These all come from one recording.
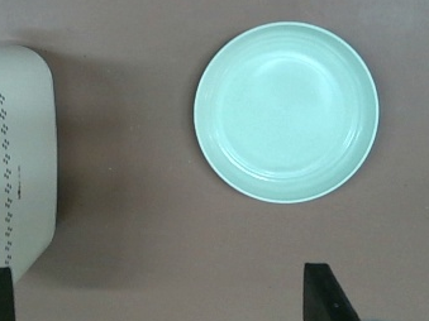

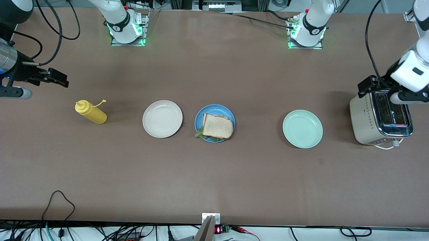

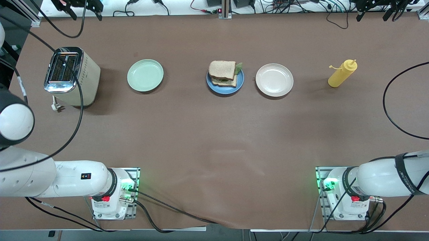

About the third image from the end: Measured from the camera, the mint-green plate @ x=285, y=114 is 55 centimetres away.
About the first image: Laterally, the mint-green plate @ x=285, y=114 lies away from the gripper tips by 11 centimetres right.
